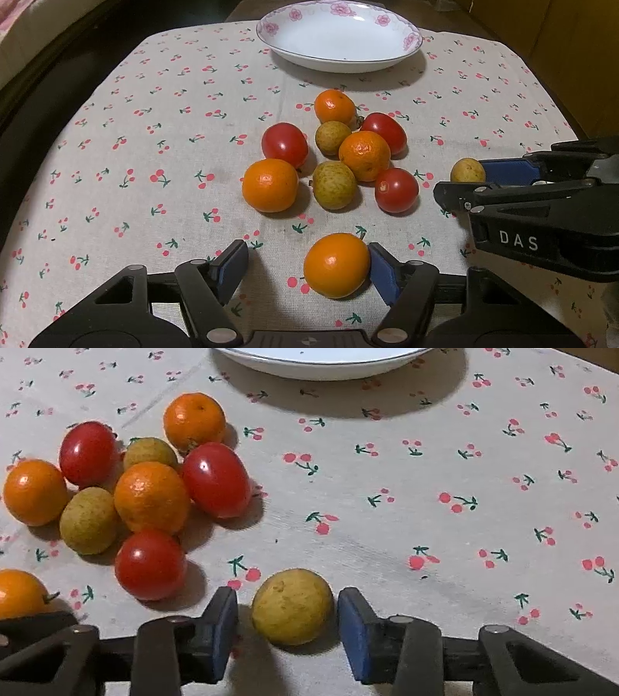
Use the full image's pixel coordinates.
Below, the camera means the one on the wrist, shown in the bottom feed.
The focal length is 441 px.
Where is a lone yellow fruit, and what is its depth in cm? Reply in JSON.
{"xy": [292, 606], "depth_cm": 14.9}
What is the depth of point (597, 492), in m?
0.20
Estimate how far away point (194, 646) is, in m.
0.10
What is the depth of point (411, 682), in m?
0.07
